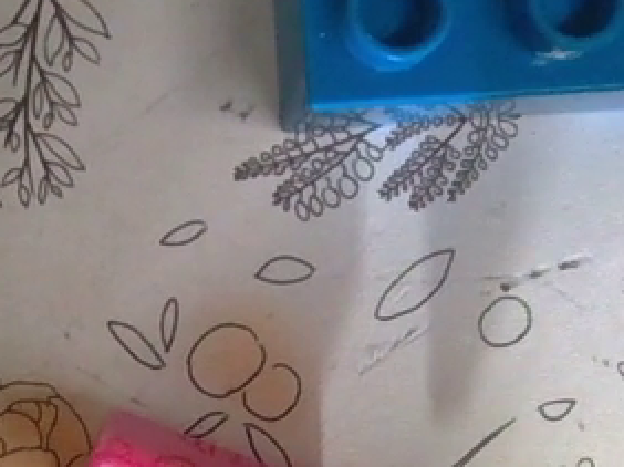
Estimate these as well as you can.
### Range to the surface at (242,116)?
Maybe 97 mm.

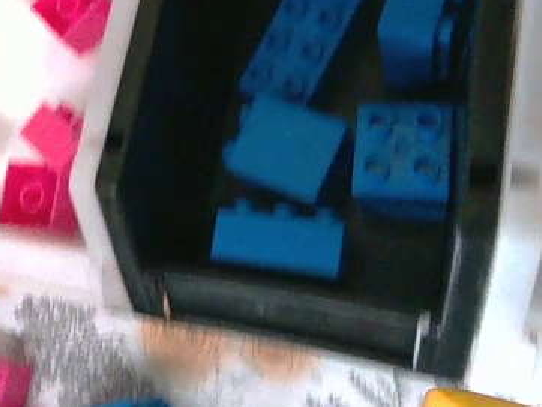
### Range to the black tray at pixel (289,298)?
Maybe 200 mm.

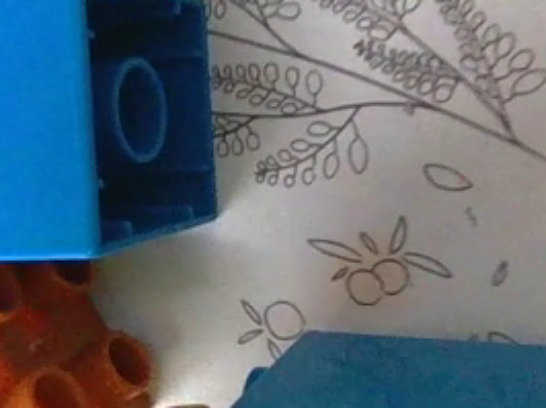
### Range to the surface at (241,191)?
Maybe 115 mm.

